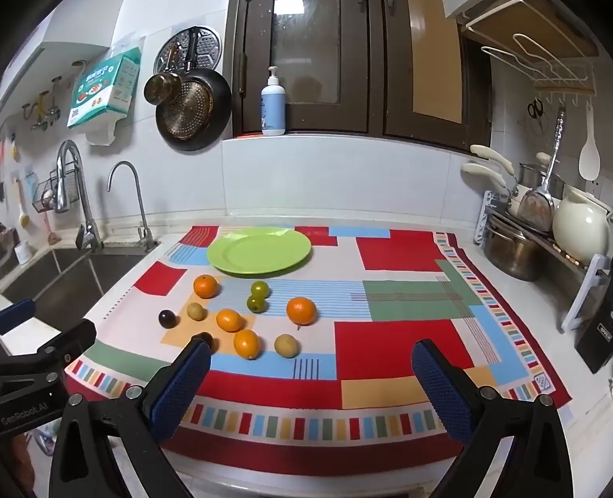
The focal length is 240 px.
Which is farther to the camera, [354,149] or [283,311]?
[354,149]

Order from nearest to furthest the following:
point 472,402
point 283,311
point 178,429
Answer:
point 472,402, point 178,429, point 283,311

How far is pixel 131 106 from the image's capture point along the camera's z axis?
0.491 meters

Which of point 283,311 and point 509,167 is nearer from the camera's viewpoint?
point 283,311

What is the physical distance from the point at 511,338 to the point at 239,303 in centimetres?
44.8

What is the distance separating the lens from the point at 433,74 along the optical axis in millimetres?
487

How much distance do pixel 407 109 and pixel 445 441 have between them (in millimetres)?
702

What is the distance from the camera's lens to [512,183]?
1.631 feet

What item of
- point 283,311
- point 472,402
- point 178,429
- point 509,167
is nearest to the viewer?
point 472,402

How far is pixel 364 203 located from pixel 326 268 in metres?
0.235

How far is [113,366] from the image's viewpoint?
0.223 meters

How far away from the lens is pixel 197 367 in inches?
3.38

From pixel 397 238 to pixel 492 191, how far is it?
0.318m

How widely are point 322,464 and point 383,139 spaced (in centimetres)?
64.0

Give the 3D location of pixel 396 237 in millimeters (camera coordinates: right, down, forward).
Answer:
(225, -30, 581)

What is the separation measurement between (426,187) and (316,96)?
0.379 metres

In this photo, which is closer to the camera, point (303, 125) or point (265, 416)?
point (265, 416)

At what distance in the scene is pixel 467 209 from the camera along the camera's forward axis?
1.903ft

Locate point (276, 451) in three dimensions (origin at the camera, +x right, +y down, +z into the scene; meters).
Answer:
(-0.029, 0.181, 0.163)

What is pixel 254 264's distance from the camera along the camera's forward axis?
18.51 inches

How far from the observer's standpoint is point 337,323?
327mm

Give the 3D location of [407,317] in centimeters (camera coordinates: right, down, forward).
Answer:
(15.3, 10.1, 33.5)

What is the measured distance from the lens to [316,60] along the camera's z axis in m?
0.519
